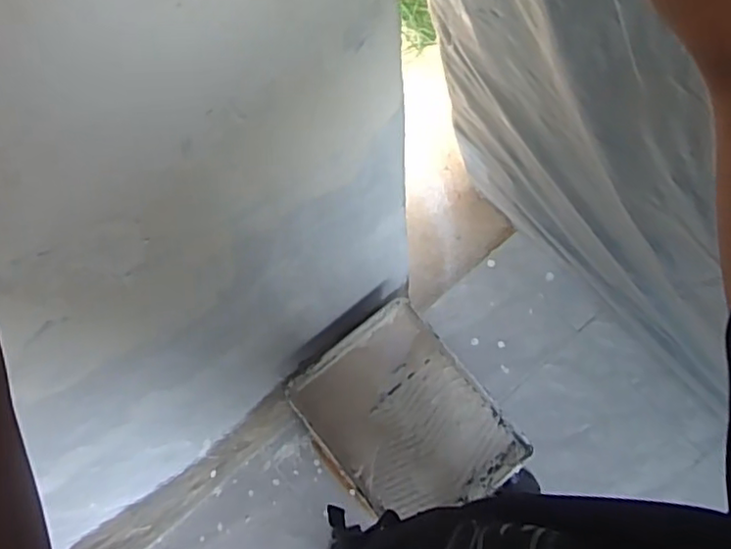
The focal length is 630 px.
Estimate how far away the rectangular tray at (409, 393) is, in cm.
111.3
